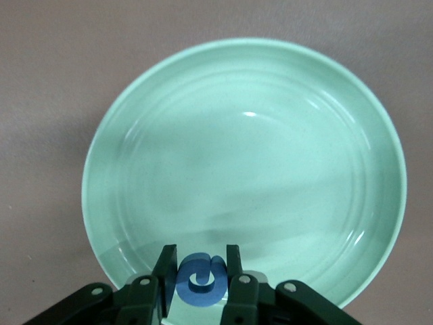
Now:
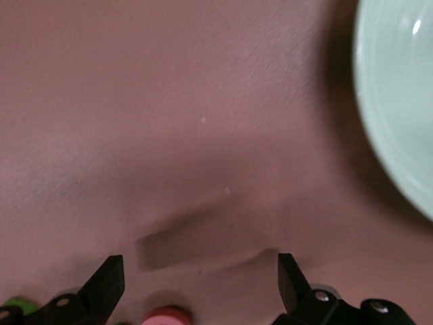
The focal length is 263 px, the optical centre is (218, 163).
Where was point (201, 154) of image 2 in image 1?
[5, 229]
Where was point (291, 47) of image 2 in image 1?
[72, 167]
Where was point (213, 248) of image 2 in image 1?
[16, 294]
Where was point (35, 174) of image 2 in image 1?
out of view
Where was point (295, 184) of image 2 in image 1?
[77, 260]
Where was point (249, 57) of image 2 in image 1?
[41, 168]
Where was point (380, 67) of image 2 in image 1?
[129, 196]
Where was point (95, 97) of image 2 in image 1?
out of view
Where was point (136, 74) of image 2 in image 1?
out of view
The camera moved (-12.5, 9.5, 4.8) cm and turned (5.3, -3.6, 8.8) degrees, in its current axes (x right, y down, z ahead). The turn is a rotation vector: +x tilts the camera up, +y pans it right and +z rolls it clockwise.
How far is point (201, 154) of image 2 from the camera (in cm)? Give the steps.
Match in image 1: (5, 229)
Lens distortion: small
Without the rotation = (5, 229) rotated by (-5.3, 3.6, -8.8) degrees = (39, 282)
Shift in x = 39 - 201 = -162 px
Pixels from centre = 39 - 218 = -179 px
Depth = (focal length * move right - pixels from centre * move ahead) / shift = (263 * (-12.5) - (-179) * 4.8) / (-162) = (-3287.5 - (-859.2)) / (-162) = -2428.3 / (-162) = 15.0 cm
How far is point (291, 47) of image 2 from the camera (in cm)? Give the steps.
Match in image 1: (72, 167)
Lens distortion: small
Without the rotation = (72, 167) rotated by (-5.3, 3.6, -8.8) degrees = (96, 211)
Shift in x = 96 - 291 = -195 px
Pixels from centre = 96 - 218 = -122 px
Depth = (focal length * move right - pixels from centre * move ahead) / shift = (263 * (-12.5) - (-122) * 4.8) / (-195) = (-3287.5 - (-585.6)) / (-195) = -2701.9 / (-195) = 13.9 cm
